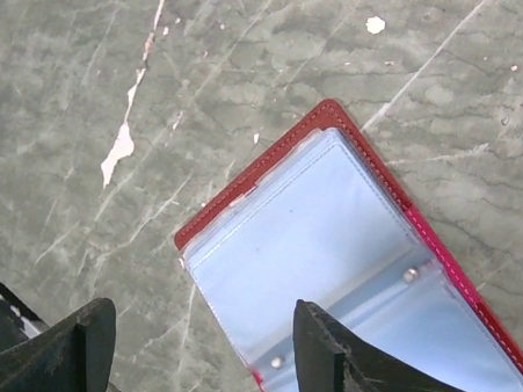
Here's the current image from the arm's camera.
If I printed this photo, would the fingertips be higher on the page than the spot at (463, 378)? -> Yes.
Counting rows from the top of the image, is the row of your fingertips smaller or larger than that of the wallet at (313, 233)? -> Larger.
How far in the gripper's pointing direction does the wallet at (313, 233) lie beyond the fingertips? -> 5.8 cm.
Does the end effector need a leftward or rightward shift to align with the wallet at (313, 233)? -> Right.
